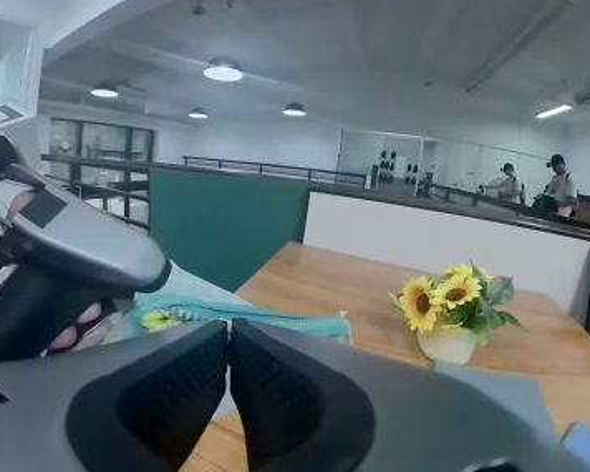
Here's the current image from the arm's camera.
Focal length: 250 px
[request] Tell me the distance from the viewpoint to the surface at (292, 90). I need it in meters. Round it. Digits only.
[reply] 4.6
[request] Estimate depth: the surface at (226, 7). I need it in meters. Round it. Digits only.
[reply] 2.5
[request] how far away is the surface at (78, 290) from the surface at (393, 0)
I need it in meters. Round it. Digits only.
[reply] 4.0
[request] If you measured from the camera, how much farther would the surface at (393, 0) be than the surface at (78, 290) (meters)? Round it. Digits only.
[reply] 2.3
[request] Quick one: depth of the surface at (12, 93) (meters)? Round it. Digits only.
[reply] 1.3
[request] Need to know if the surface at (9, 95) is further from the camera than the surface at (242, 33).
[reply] No.
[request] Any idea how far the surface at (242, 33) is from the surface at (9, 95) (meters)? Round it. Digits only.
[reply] 3.4
